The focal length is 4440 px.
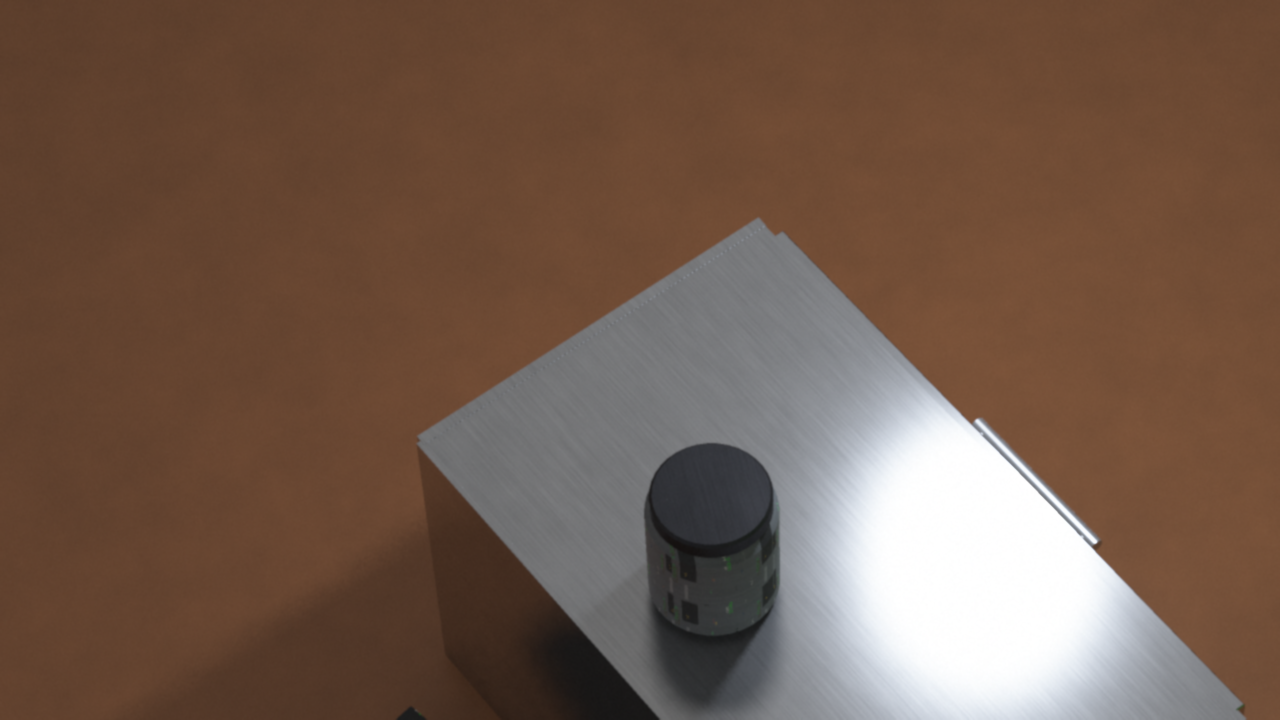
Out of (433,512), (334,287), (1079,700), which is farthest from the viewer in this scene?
(334,287)

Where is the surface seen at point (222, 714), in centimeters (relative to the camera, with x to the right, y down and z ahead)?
(-30.2, 25.6, 321.0)

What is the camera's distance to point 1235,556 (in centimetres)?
325.7

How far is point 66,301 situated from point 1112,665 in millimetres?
951

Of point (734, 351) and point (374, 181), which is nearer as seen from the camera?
point (734, 351)

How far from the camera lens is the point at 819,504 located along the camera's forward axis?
2961 mm

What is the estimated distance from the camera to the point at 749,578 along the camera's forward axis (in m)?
2.854

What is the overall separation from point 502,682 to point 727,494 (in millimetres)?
370

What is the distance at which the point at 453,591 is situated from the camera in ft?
10.240

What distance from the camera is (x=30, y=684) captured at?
127.13 inches

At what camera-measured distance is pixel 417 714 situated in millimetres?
3172

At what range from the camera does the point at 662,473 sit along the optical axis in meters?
2.848

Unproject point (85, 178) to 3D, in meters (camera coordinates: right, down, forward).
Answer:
(-0.435, -0.142, 3.485)

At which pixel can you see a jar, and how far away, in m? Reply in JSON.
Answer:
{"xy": [712, 539], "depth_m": 2.819}

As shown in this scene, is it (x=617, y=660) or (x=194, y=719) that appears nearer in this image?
(x=617, y=660)

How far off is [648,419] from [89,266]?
0.622 metres

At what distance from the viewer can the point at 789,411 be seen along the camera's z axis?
3.003m

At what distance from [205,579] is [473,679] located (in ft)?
0.732
